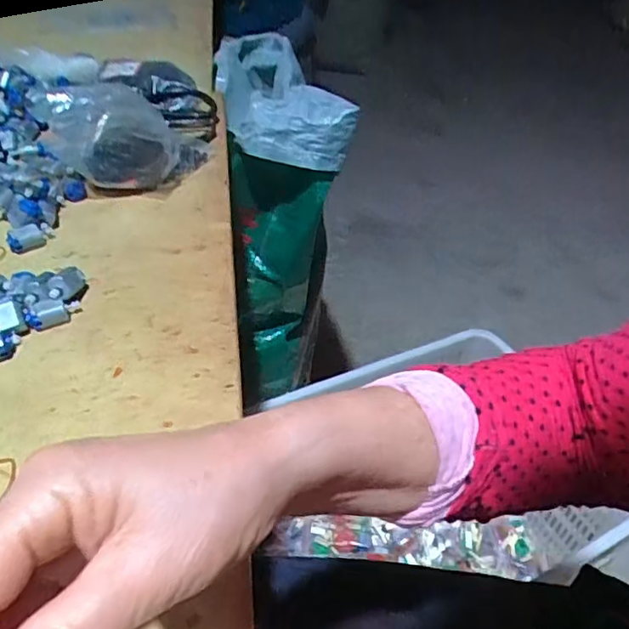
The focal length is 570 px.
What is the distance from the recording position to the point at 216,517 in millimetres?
189

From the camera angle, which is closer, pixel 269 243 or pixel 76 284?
pixel 76 284

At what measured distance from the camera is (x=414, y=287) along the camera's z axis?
1667mm

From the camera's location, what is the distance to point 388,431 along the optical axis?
0.253 metres

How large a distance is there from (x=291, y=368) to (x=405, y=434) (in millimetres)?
653

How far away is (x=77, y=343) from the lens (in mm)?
410

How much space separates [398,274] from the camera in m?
1.681

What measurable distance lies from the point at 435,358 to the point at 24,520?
0.935 metres

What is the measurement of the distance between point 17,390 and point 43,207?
20.0 centimetres

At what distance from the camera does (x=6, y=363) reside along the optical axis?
393mm

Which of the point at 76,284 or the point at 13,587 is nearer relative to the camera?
the point at 13,587

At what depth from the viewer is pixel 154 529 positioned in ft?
0.594

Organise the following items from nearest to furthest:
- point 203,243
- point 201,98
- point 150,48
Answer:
point 203,243, point 201,98, point 150,48

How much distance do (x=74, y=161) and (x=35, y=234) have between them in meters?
0.109

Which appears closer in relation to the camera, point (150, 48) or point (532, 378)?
point (532, 378)

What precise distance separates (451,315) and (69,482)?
157.2cm

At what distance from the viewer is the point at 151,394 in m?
0.377

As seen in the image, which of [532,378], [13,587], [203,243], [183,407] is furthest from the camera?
[203,243]

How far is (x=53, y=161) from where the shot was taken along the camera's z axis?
0.574m

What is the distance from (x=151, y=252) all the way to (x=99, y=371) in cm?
13.2

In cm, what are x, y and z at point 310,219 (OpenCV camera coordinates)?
(-0.5, -12.8, 77.4)

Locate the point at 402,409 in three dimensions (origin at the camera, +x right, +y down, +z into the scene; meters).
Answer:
(0.040, 0.044, 0.264)

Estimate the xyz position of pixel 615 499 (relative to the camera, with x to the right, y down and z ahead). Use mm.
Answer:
(172, 106, 327)
